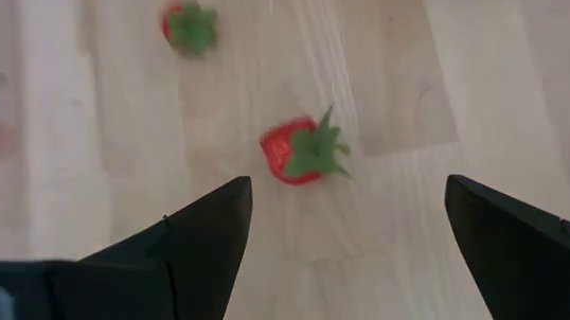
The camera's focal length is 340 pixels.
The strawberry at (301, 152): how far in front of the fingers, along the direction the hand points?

5.1 centimetres.

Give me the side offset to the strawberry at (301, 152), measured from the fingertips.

1.7 centimetres to the left.

